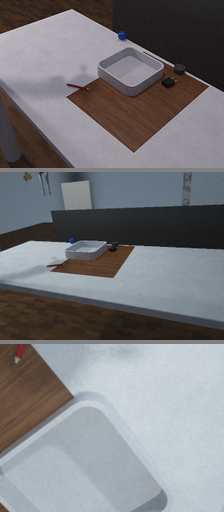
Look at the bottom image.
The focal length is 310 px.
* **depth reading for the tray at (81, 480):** 18 inches
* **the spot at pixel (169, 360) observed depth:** 16 inches
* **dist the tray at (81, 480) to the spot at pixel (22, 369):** 7 inches
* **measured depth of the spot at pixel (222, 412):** 17 inches
